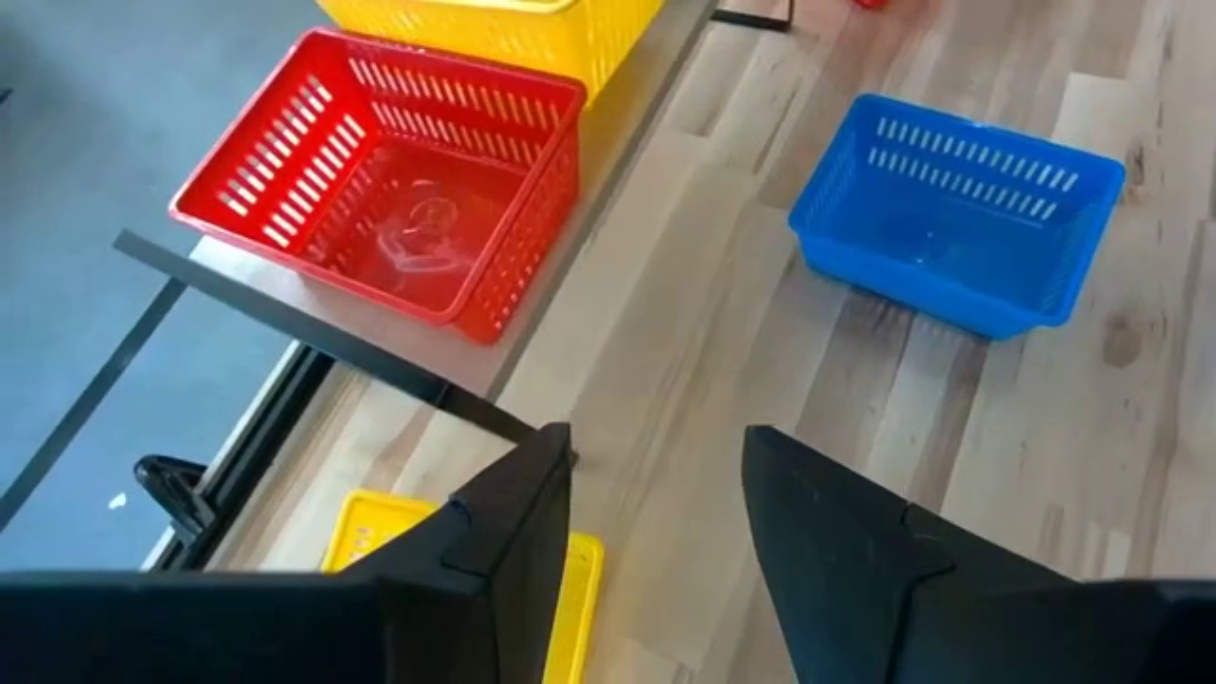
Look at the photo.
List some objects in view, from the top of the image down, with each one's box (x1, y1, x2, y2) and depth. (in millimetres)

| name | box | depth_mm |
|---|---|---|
| red plastic basket | [169, 28, 585, 344] | 312 |
| blue plastic basket | [790, 95, 1125, 338] | 401 |
| clear plastic object | [376, 180, 473, 274] | 298 |
| yellow plastic basket | [321, 490, 604, 684] | 358 |

